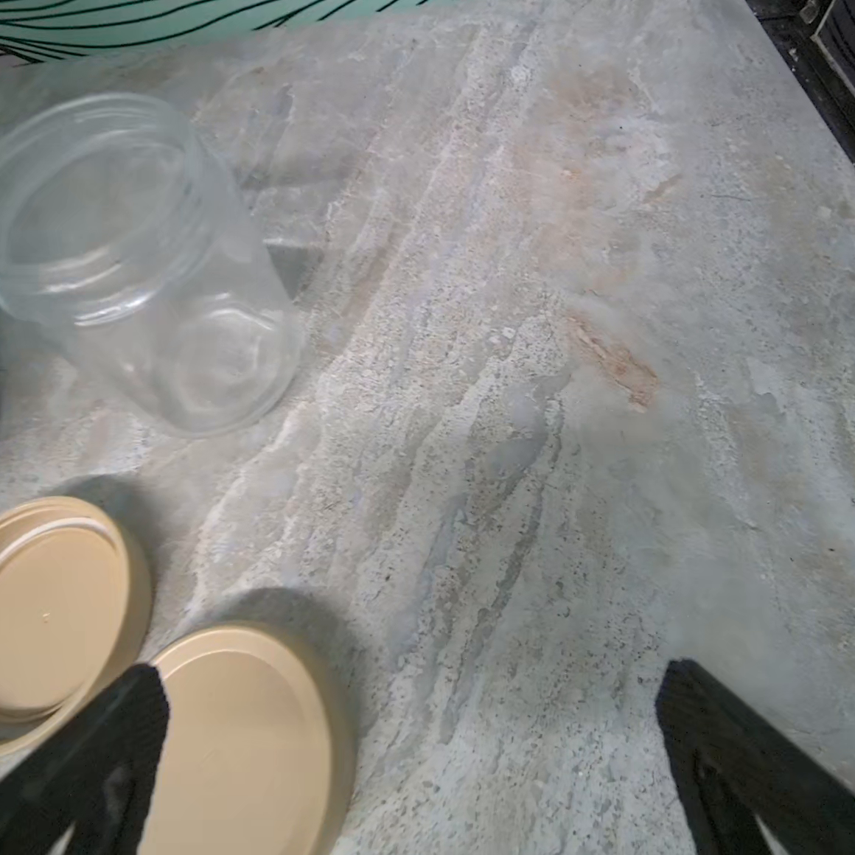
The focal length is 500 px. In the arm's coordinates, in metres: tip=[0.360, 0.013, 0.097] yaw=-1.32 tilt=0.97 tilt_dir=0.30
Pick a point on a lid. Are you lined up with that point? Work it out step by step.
Lid: pixel (256, 755)
Where the gripper would land if lowered vertically: (423, 696)
Gap right in the picture: about -0.058 m
Gap up in the picture: about -0.017 m
Picture right, in the arm's axes = (cos(yaw), sin(yaw)) = (cos(-1.32), sin(-1.32)) = (0.248, -0.969)
Picture up, in the arm's axes = (-sin(yaw), cos(yaw)) = (0.969, 0.248)
Move = gap right * picture right + gap up * picture up = -0.058 * (0.248, -0.969) + (-0.017) * (0.969, 0.248) = (-0.031, 0.052) m
New position = tip + move = (0.360, 0.013) + (-0.031, 0.052) = (0.329, 0.065) m
Distance to move = sqrt((-0.031)^2 + 0.052^2) = 0.061 m
Lined up (within 0.02 m)? 0.061 >= 0.02, so no
